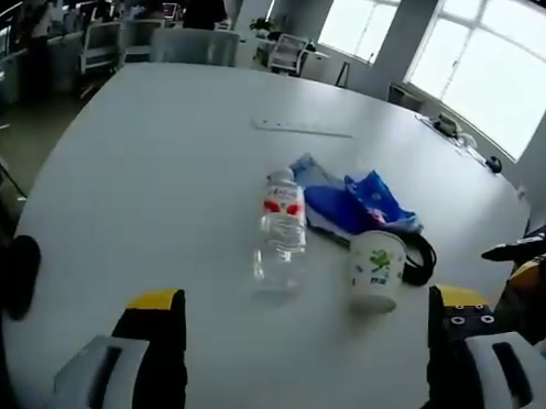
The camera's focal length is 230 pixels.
nearest pick (the big white tabletop at (146, 180), the white paper cup at (373, 273)): the white paper cup
nearest pick (the surface at (195, 306), the blue plastic bag at (352, 206)): the surface at (195, 306)
nearest pick (the surface at (183, 56), the surface at (335, 129)): the surface at (335, 129)
nearest pick (the surface at (433, 106), the surface at (459, 284)): the surface at (459, 284)
nearest pick (the surface at (237, 158), the surface at (330, 31)): the surface at (237, 158)
direct distance the blue plastic bag at (352, 206)–the white paper cup at (373, 273): 15.1 centimeters
